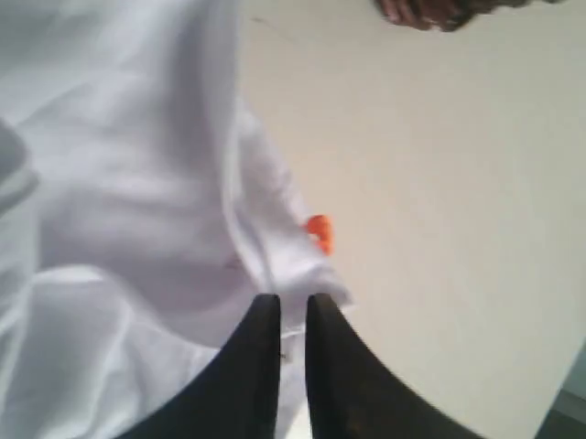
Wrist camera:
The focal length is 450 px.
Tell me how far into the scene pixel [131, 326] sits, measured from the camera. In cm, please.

18.4

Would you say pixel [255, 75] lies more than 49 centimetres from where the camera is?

No

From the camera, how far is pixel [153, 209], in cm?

18.1

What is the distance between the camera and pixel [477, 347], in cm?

34.6

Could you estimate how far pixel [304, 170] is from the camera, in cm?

22.2

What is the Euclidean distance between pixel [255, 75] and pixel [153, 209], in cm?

7.3

